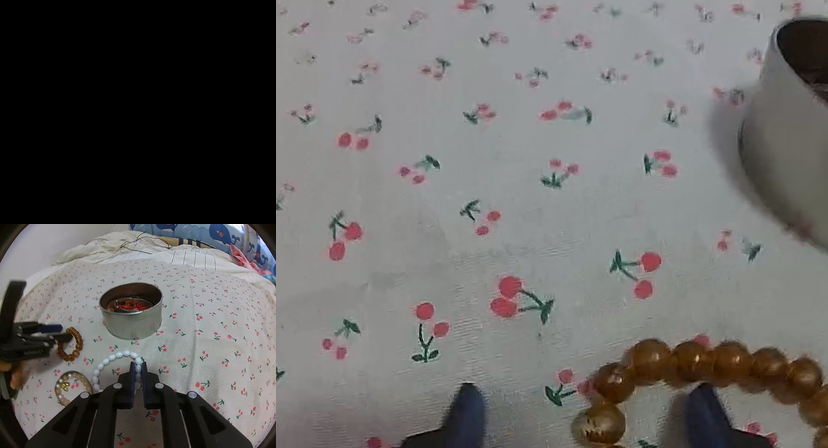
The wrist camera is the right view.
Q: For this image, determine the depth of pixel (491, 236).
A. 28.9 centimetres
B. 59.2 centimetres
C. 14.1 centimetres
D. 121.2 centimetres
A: C.
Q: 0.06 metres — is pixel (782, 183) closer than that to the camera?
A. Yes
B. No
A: B.
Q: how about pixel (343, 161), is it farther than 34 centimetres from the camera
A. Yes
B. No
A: B.
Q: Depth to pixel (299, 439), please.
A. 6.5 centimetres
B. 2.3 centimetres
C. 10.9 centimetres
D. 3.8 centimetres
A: C.
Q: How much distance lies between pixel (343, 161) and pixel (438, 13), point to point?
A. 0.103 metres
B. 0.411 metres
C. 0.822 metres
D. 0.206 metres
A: A.
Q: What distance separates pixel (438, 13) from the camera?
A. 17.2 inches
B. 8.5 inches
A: B.
